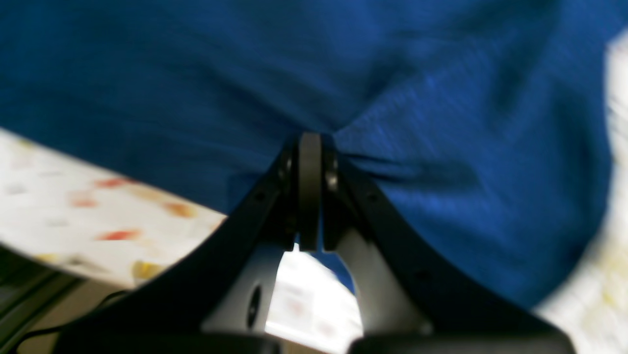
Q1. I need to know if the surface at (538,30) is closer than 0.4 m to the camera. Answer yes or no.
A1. Yes.

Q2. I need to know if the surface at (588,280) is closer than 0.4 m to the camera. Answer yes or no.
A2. Yes.

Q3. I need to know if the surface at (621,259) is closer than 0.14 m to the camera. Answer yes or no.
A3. No.

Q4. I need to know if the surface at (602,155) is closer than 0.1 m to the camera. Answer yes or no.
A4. No.

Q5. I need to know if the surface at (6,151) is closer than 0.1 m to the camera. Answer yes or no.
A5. No.

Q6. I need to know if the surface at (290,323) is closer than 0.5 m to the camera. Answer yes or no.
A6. Yes.

